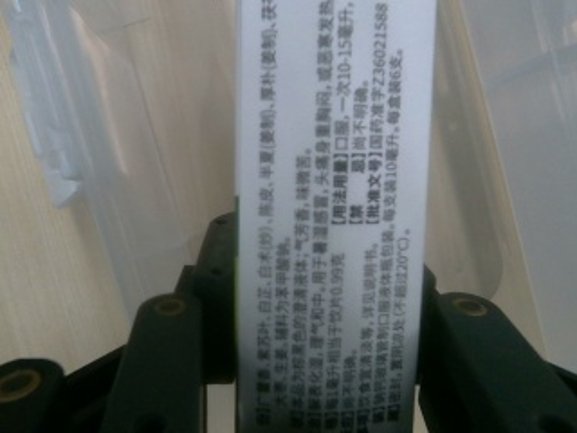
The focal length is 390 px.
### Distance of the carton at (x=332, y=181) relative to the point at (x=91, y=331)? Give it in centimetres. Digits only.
21

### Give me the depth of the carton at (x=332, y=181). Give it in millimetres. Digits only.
63

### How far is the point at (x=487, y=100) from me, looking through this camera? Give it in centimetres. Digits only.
24

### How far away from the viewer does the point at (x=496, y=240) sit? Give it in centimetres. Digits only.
24

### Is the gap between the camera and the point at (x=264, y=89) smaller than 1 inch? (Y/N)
N.

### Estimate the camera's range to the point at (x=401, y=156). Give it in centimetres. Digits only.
6

